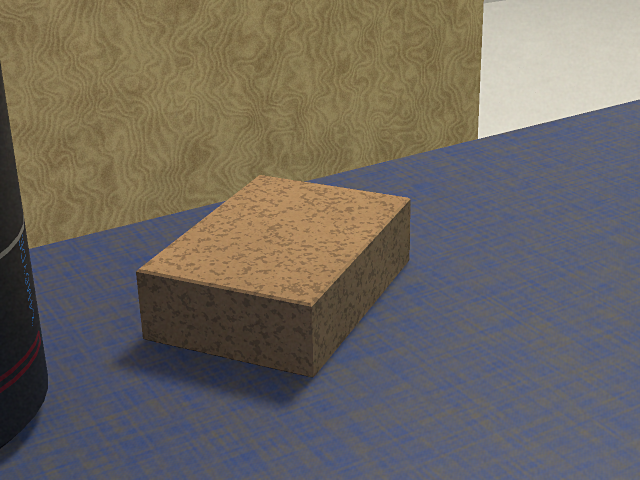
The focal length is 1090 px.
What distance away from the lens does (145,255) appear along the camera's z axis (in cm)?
45.2

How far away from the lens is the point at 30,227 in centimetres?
73.1

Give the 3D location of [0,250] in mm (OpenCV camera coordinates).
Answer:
(-91, 3, 310)

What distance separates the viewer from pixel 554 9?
340.1 centimetres

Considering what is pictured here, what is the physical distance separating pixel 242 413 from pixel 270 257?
2.41 inches

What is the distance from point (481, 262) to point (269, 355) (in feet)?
0.370

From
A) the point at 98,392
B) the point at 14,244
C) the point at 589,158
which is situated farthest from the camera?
the point at 589,158

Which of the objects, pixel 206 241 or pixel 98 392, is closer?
pixel 98 392

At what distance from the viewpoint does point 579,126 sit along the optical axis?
58.1cm

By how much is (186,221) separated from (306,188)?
6.9 cm

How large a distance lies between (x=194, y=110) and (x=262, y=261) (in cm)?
40.0

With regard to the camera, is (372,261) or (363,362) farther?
(372,261)

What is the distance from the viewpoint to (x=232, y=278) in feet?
1.214

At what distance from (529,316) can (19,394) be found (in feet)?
0.599

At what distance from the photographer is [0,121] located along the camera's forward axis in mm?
305

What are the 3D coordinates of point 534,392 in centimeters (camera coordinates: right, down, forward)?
(7.0, 5.0, 35.5)

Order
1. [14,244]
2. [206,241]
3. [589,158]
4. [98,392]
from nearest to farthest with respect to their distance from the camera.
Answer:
[14,244]
[98,392]
[206,241]
[589,158]

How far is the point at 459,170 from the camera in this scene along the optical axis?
52.9 cm

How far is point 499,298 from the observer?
41.2 cm

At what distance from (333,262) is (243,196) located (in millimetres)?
69

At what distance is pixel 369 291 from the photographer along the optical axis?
40.2cm

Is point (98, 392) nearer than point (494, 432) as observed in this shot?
No

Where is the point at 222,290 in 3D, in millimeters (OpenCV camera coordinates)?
(-33, 17, 365)
